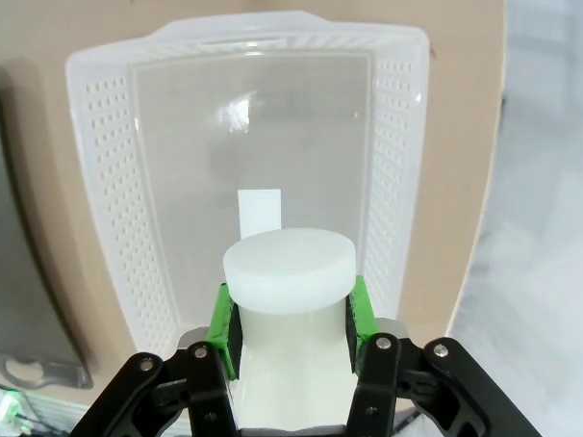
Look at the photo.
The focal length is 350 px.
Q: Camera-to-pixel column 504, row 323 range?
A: 38.7 inches.
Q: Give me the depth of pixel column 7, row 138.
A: 9.7 inches.
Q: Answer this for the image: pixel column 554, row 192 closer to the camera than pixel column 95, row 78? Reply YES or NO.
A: NO.
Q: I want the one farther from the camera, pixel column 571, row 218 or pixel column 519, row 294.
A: Pixel column 519, row 294.
